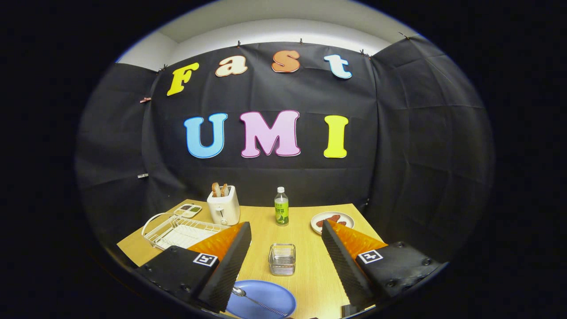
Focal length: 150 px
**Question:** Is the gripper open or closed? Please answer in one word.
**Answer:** Open

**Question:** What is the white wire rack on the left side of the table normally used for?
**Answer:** It is normally used for holding dishes while they drain and dry.

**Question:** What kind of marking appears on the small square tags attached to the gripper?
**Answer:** A black-and-white square marker pattern

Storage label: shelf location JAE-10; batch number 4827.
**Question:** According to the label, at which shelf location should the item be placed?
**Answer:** Shelf location JAE-10

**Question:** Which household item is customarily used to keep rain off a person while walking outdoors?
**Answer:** An umbrella

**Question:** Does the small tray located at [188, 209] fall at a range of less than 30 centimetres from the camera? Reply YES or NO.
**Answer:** NO

